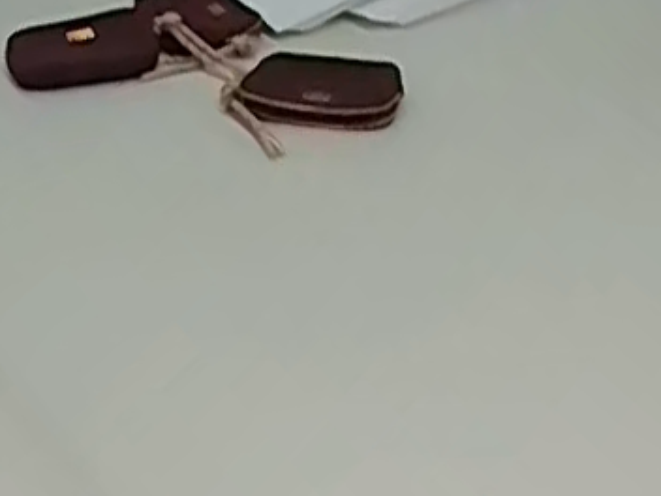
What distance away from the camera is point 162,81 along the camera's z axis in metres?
0.833

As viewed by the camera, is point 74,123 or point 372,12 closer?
point 74,123

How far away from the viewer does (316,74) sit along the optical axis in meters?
0.828

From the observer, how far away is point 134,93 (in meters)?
0.828

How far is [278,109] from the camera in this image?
0.785 metres

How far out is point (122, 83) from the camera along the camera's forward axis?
84.6cm

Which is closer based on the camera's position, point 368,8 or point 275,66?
point 275,66

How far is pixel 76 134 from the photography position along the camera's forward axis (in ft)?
2.638

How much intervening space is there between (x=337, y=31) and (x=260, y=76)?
128mm

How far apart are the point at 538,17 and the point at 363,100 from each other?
21.1 centimetres

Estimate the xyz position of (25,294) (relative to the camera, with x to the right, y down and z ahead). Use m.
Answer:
(-0.227, 0.034, 0.818)

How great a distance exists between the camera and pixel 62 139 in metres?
0.799

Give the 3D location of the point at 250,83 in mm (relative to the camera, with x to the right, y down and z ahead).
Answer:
(-58, -120, 802)

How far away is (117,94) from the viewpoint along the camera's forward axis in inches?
32.69

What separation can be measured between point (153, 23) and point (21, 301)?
241 mm

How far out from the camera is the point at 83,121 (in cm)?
81.5

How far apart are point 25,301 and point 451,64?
369 mm

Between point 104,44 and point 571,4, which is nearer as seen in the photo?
point 104,44

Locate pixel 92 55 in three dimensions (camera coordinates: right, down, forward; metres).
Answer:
(-0.184, -0.149, 0.850)

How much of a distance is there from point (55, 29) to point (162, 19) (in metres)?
0.085

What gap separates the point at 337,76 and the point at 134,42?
0.166m
